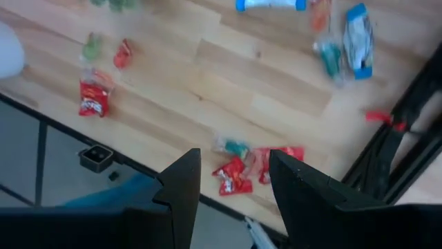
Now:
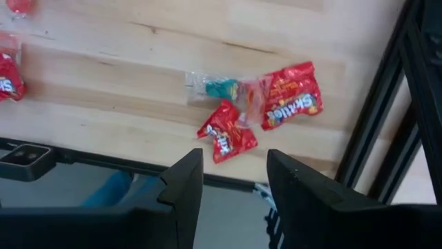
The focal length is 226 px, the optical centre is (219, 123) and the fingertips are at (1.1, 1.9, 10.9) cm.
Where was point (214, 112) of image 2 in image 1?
[227, 163]
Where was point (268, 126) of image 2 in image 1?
[262, 181]
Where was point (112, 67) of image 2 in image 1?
[166, 113]
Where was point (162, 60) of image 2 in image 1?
[201, 118]
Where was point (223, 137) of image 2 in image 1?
[229, 180]
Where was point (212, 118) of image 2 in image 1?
[225, 166]
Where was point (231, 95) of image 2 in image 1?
[241, 155]
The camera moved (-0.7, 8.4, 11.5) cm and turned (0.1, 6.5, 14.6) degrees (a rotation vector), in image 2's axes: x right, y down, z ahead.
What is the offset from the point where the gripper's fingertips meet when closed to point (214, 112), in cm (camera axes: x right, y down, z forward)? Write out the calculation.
Match in image 1: (227, 163)
Lens distortion: small
Without the rotation = (227, 163) rotated by (-0.1, -6.5, -14.6) degrees = (211, 163)
Shift in y = 163 - 112 = 51 px
Pixels from centre = 163 - 123 = 40 px
Depth = (focal length * move down - pixels from centre * move ahead) / shift = (226 * 8.4 - 40 * 11.5) / 51 = (1898.4 - 460) / 51 = 1438.4 / 51 = 28.2 cm
Right of the camera = (x - centre x) * depth / focal length = (214 - 219) * 28.2 / 226 = -0.6 cm
Down from the camera = (y - centre y) * depth / focal length = (112 - 123) * 28.2 / 226 = -1.4 cm
From the fingertips = (right, down, depth) - fingertips = (-0.6, -1.4, 28.2) - (1.1, 1.9, 10.9) = (-1.7, -3.3, 17.3) cm
Is that point where the fingertips would close? no
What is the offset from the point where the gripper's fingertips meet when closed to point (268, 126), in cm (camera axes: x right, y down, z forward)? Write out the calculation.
Match in image 1: (262, 181)
Lens distortion: small
Without the rotation = (262, 181) rotated by (-0.1, -6.5, -14.6) degrees = (249, 171)
Shift in y = 171 - 126 = 45 px
Pixels from centre = 171 - 123 = 48 px
Depth = (focal length * move down - pixels from centre * move ahead) / shift = (226 * 8.4 - 48 * 11.5) / 45 = (1898.4 - 552) / 45 = 1346.4 / 45 = 29.9 cm
Right of the camera = (x - centre x) * depth / focal length = (268 - 219) * 29.9 / 226 = 6.5 cm
Down from the camera = (y - centre y) * depth / focal length = (126 - 123) * 29.9 / 226 = 0.4 cm
From the fingertips = (right, down, depth) - fingertips = (6.5, 0.4, 29.9) - (1.1, 1.9, 10.9) = (5.4, -1.5, 19.0) cm
Is that point where the fingertips would close? no
